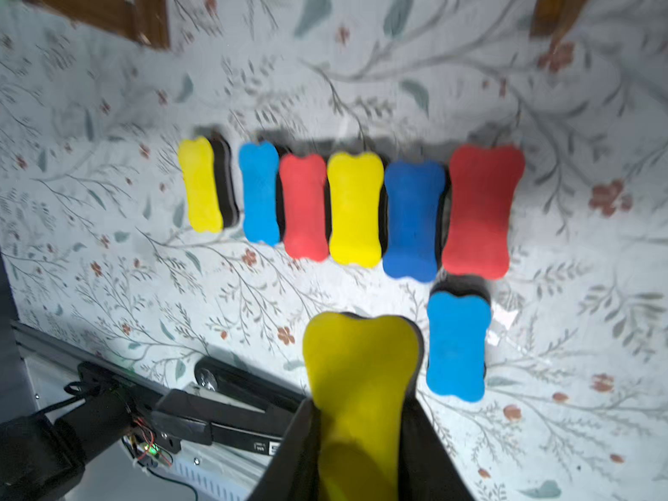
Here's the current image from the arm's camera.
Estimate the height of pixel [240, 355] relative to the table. It's 0.0 centimeters up.
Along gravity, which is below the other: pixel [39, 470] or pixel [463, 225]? It's pixel [463, 225].
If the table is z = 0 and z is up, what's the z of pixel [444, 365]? It's 2.0 centimeters up.
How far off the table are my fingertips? I'd estimate 12.2 centimeters.
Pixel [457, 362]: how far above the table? Its height is 2.0 centimeters.
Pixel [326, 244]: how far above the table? Its height is 2.1 centimeters.
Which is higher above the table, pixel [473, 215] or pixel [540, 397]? It's pixel [473, 215].
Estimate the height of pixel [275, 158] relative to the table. It's 1.9 centimeters up.
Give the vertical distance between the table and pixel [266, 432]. Its height is 3.8 centimeters.
